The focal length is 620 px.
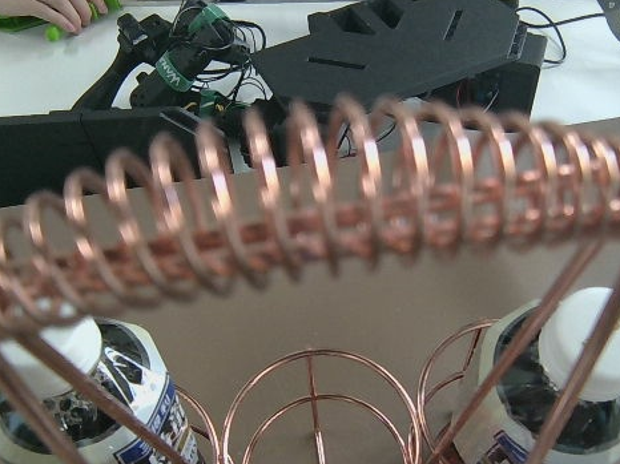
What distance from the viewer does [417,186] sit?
0.071 metres

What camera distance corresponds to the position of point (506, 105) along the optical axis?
0.612m

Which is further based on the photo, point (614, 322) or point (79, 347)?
point (79, 347)

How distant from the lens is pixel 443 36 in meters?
0.566

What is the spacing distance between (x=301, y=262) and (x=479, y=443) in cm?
18.5

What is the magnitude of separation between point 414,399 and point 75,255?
34.6 cm

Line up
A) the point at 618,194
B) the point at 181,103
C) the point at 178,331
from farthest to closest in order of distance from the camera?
the point at 181,103 > the point at 178,331 > the point at 618,194

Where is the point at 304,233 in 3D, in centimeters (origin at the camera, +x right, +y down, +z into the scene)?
(-0.1, 0.0, 7.1)

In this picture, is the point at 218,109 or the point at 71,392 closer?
the point at 71,392

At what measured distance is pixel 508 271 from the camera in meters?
0.437

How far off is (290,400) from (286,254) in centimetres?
33.3

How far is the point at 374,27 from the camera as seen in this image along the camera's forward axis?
1.918 feet

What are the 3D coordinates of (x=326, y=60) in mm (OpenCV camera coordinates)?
(15, -152, 554)

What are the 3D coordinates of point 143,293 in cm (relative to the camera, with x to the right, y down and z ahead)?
(-1.9, 0.7, 7.1)

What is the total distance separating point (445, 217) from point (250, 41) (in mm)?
728

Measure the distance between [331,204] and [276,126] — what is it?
0.464m

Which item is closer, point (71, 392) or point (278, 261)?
point (278, 261)

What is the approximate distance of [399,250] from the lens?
0.237ft

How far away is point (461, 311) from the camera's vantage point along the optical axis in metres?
0.420

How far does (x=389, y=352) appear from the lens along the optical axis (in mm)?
405

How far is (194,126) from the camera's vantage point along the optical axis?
501 millimetres

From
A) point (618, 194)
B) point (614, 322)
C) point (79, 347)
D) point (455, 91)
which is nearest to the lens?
point (618, 194)

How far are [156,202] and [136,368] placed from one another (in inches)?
6.02
